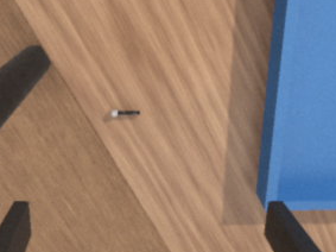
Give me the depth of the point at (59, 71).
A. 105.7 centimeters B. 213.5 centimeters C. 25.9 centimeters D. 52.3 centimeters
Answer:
C
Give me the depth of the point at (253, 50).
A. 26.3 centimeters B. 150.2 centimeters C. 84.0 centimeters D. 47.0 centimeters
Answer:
A
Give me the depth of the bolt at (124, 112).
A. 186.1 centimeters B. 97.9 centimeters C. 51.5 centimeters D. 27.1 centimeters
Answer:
D
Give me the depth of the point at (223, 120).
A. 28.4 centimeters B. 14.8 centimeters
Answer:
A
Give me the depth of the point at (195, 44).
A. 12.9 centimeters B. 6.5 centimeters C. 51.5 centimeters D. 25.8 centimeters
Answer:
D
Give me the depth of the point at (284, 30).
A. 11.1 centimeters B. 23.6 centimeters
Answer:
B
